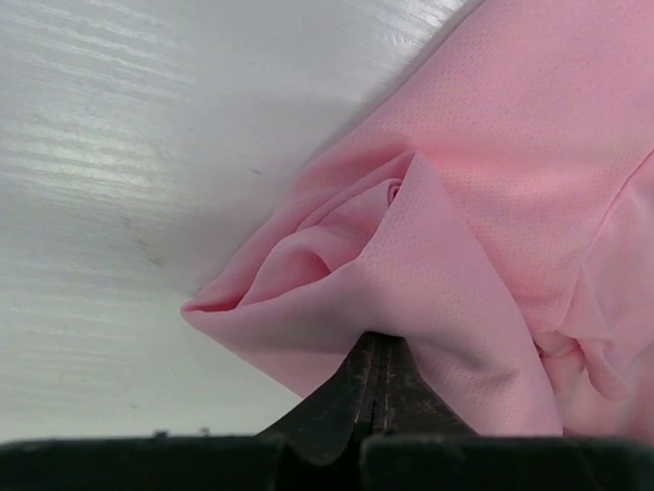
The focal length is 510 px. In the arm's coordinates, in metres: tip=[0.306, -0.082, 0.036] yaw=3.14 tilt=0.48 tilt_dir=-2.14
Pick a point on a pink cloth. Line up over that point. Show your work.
Pink cloth: at (570, 211)
Going straight down, the gripper lands at: (366, 303)
Error right in the image ≈ 0.070 m
Error up in the image ≈ 0.027 m
Image right, in the arm's axes = (cos(yaw), sin(yaw)) = (cos(3.14), sin(3.14)) = (-1.000, 0.002)
Image up, in the arm's axes = (-sin(yaw), cos(yaw)) = (-0.002, -1.000)
Move = error right · image right + error up · image up = 0.070 · (-1.000, 0.002) + 0.027 · (-0.002, -1.000) = (-0.070, -0.027) m
Target = tip + move = (0.306, -0.082) + (-0.070, -0.027) = (0.236, -0.109) m
Distance to move = √((-0.070)² + (-0.027)²) = 0.075 m
Already lined up (within 0.02 m)? 0.075 ≥ 0.02, so no
